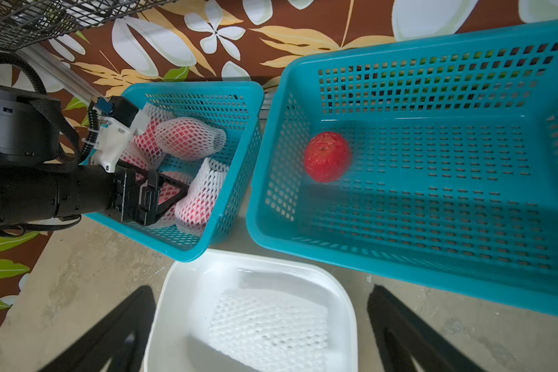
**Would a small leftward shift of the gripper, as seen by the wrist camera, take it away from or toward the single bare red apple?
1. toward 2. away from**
2

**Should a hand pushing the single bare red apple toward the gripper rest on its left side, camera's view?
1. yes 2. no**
2

